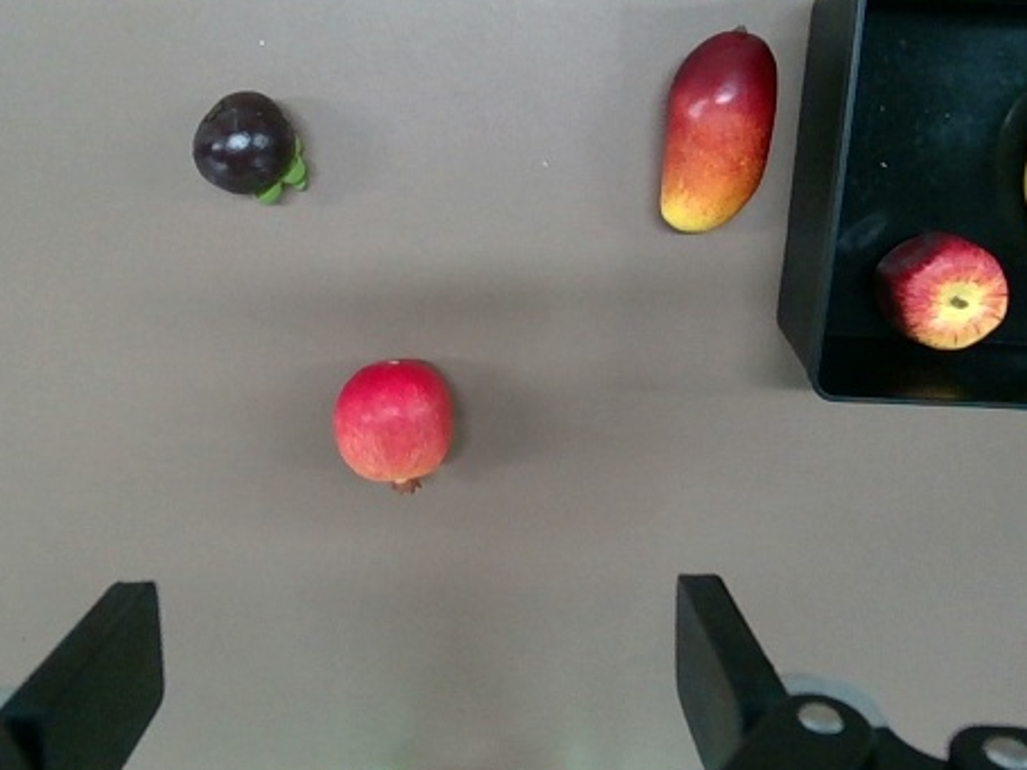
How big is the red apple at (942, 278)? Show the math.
Physical span ≈ 7.0 cm
Opposite edges: (942, 233), (942, 348)
Span in pixels = 348 - 233 = 115 px
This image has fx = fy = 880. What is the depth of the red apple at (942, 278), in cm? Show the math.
Depth = focal length × physical span / span in pixels = 880 × 7.0 / 115 = 53.6 cm
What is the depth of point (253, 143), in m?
0.517
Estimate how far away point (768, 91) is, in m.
0.503
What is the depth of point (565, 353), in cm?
59.2
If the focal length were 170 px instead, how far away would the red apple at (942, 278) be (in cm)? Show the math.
Depth = focal length × physical span / span in pixels = 170 × 7.0 / 115 = 10.3 cm
